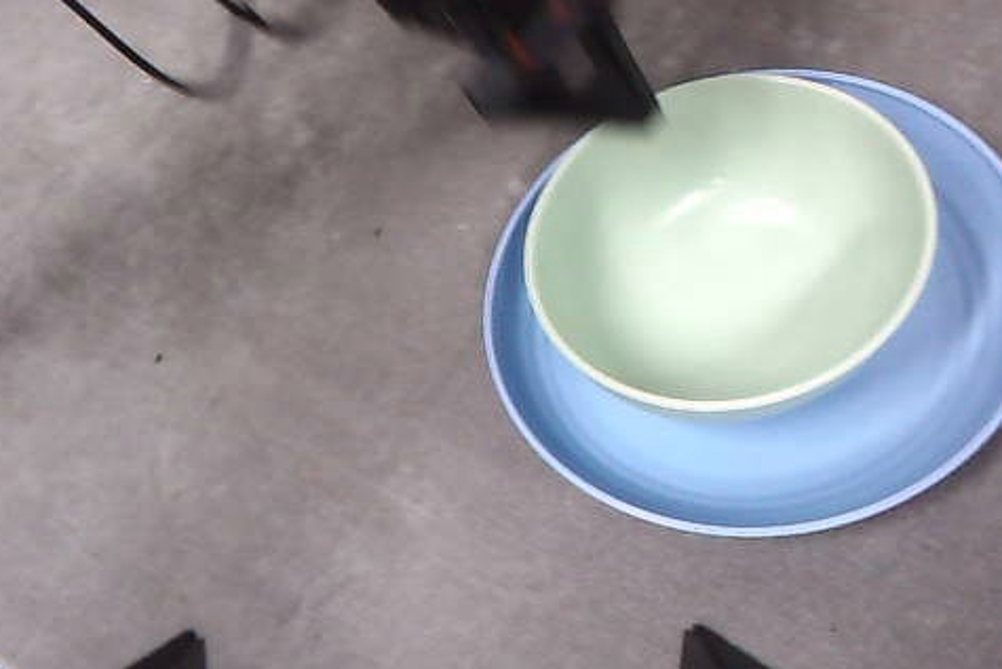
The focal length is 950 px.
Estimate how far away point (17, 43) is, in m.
0.597
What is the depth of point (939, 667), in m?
0.312
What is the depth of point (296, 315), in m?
0.448
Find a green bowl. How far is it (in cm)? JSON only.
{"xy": [730, 250], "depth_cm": 39.4}
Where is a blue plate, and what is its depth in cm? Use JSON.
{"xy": [842, 456], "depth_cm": 34.9}
